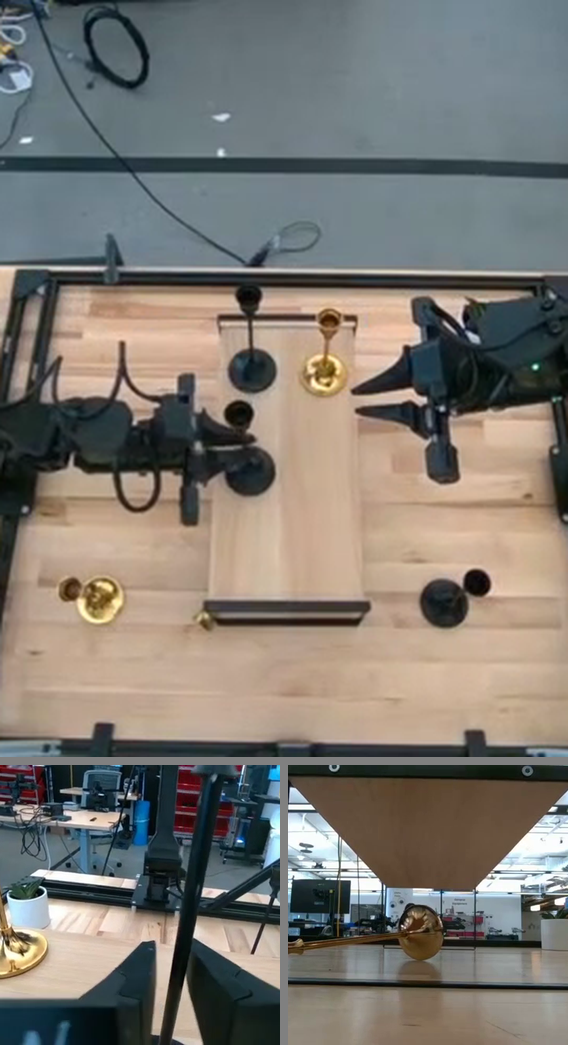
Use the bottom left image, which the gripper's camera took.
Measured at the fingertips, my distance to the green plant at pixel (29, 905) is 45 cm.
